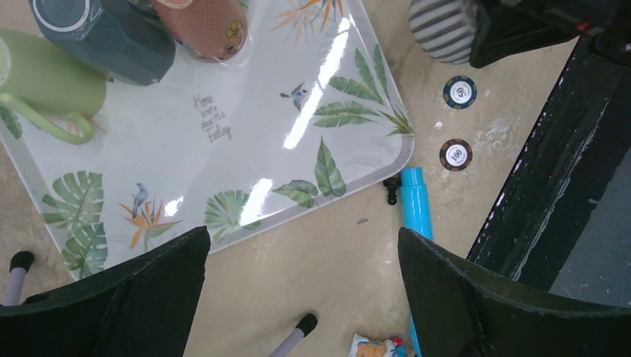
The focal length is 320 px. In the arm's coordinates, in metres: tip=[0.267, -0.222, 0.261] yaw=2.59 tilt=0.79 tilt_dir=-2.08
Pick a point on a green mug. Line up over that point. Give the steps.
Green mug: at (45, 82)
Where the gripper would land: (319, 191)
Error right in the image ≈ -0.262 m
Error up in the image ≈ 0.109 m
Image right, in the arm's axes = (cos(yaw), sin(yaw)) = (cos(2.59), sin(2.59)) = (-0.852, 0.524)
Image up, in the arm's axes = (-sin(yaw), cos(yaw)) = (-0.524, -0.852)
Move = error right × image right + error up × image up = -0.262 × (-0.852, 0.524) + 0.109 × (-0.524, -0.852) = (0.166, -0.230) m
Target = tip + move = (0.267, -0.222) + (0.166, -0.230) = (0.433, -0.452) m
Distance to move = √(0.166² + (-0.230)²) = 0.284 m
Already lined up (within 0.02 m)? 0.284 ≥ 0.02, so no
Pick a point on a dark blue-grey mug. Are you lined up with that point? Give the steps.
Dark blue-grey mug: at (111, 37)
Where the gripper would land: (319, 191)
Error right in the image ≈ -0.183 m
Error up in the image ≈ 0.143 m
Image right, in the arm's axes = (cos(yaw), sin(yaw)) = (cos(2.59), sin(2.59)) = (-0.852, 0.524)
Image up, in the arm's axes = (-sin(yaw), cos(yaw)) = (-0.524, -0.852)
Move = error right × image right + error up × image up = -0.183 × (-0.852, 0.524) + 0.143 × (-0.524, -0.852) = (0.081, -0.218) m
Target = tip + move = (0.267, -0.222) + (0.081, -0.218) = (0.348, -0.440) m
Distance to move = √(0.081² + (-0.218)²) = 0.233 m
Lined up (within 0.02 m)? 0.233 ≥ 0.02, so no
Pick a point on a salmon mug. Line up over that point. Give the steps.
Salmon mug: at (204, 22)
Where the gripper would land: (319, 191)
Error right in the image ≈ -0.106 m
Error up in the image ≈ 0.163 m
Image right, in the arm's axes = (cos(yaw), sin(yaw)) = (cos(2.59), sin(2.59)) = (-0.852, 0.524)
Image up, in the arm's axes = (-sin(yaw), cos(yaw)) = (-0.524, -0.852)
Move = error right × image right + error up × image up = -0.106 × (-0.852, 0.524) + 0.163 × (-0.524, -0.852) = (0.005, -0.194) m
Target = tip + move = (0.267, -0.222) + (0.005, -0.194) = (0.272, -0.416) m
Distance to move = √(0.005² + (-0.194)²) = 0.194 m
Already lined up (within 0.02 m)? 0.194 ≥ 0.02, so no
